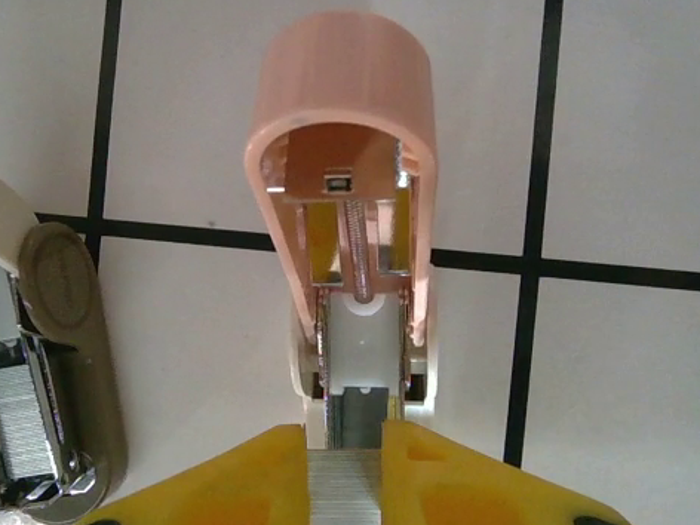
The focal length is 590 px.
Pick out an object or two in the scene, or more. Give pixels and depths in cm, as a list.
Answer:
- beige stapler [20,370]: 11.8 cm
- staple strip [346,515]: 9.7 cm
- pink stapler [343,162]: 6.7 cm

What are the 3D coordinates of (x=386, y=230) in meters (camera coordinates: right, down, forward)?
(0.005, -0.005, 0.088)

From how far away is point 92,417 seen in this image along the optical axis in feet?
0.418

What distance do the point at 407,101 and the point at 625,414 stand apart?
0.321 feet

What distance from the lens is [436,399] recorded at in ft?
0.426

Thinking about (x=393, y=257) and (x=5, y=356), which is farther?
(x=5, y=356)

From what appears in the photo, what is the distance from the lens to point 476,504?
72mm

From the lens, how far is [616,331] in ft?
0.415

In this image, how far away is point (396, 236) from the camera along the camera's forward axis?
0.088m

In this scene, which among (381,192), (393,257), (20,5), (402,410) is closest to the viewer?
(381,192)

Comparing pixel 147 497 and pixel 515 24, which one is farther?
pixel 515 24

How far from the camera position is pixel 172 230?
0.134m

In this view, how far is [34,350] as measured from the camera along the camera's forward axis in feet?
0.385

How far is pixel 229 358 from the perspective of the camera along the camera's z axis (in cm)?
13.4

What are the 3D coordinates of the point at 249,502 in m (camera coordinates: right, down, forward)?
(-0.012, 0.029, 0.070)

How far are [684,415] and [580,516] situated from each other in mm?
77
